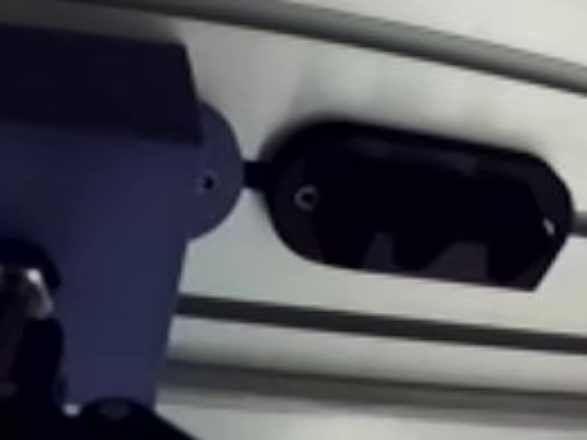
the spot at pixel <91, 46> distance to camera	22.3 cm
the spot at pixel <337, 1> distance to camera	24.1 cm
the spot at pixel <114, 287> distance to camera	19.3 cm
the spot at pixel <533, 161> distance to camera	27.2 cm
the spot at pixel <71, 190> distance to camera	18.0 cm
